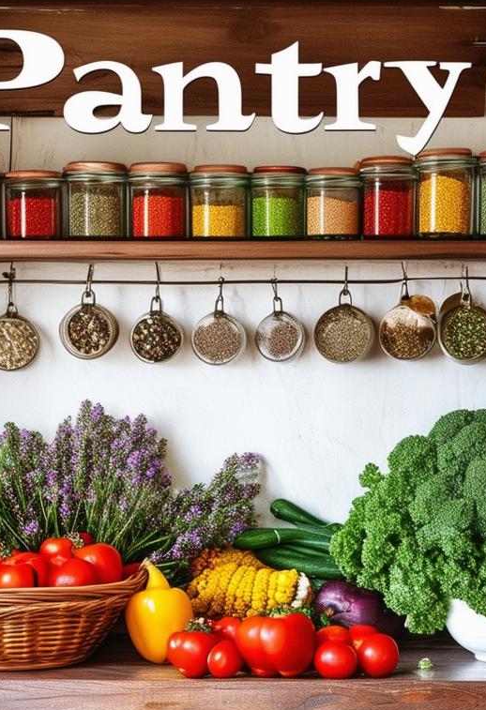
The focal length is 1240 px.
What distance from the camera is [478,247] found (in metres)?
2.28

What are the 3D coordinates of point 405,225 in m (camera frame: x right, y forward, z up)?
(0.31, 2.34, 0.24)

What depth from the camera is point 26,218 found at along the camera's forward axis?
2.36m

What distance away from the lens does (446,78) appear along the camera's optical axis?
252 centimetres

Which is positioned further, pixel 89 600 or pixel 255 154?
pixel 255 154

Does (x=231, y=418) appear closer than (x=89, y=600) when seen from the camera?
No

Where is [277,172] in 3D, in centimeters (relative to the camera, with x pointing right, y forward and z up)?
(6, 235, 35)

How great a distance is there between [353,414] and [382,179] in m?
0.53

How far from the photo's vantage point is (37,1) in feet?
8.44

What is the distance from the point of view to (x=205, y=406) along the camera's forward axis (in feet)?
8.54

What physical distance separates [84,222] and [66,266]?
0.89 feet

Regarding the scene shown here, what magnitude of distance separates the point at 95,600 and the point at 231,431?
0.56m

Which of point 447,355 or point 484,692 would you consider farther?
point 447,355

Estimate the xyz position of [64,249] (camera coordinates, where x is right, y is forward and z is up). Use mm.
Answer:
(-331, 2302, 195)

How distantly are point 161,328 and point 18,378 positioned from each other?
1.06 ft

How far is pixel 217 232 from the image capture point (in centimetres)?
234

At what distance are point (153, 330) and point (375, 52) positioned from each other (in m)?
0.73

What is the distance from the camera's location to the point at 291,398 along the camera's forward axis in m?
2.60

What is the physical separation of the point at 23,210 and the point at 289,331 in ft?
1.95

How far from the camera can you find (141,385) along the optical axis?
2600mm

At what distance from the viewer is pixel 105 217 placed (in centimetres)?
235
